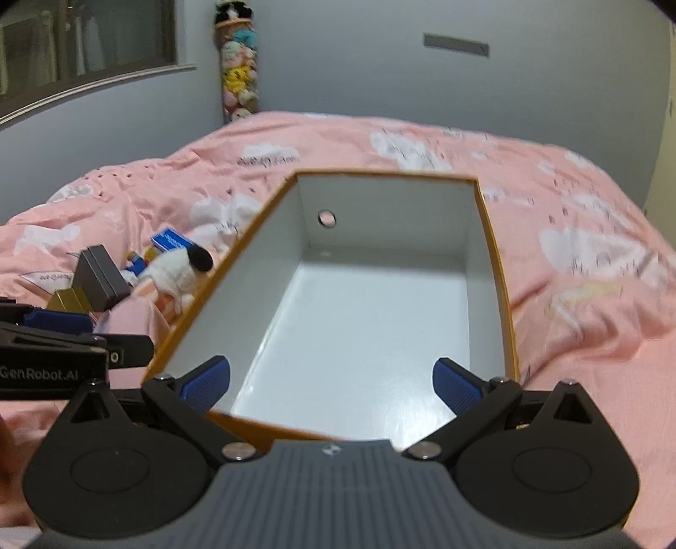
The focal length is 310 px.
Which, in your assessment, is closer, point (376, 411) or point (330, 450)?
point (330, 450)

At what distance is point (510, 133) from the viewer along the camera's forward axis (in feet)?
5.249

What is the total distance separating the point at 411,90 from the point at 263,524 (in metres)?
2.116

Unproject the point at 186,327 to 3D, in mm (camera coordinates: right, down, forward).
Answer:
(-101, 29, 202)

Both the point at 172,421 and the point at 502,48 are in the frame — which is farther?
the point at 502,48

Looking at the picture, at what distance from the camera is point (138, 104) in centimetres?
129.3

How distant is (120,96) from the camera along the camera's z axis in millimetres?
1157

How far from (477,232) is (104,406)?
0.320 m

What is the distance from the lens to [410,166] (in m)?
0.716

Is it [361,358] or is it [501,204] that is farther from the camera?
[501,204]

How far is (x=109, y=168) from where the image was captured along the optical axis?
59.3cm

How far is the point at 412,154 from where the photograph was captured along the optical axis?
0.754 m

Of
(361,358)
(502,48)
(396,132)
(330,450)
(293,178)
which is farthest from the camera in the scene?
(502,48)

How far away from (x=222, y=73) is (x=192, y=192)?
1.949 m

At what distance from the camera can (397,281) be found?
36.0 centimetres

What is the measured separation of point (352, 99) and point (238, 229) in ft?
5.801

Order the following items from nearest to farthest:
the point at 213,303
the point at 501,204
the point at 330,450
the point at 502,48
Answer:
the point at 330,450 < the point at 213,303 < the point at 501,204 < the point at 502,48

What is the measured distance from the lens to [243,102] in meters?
1.904

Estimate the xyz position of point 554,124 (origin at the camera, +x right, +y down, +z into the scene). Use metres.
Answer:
(1.408, -1.013, 1.441)

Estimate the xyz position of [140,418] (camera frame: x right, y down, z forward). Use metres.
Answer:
(-0.054, 0.038, 0.072)

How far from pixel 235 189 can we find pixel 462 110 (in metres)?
1.751

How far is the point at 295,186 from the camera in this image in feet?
1.158

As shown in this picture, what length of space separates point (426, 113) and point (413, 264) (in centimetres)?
177.7
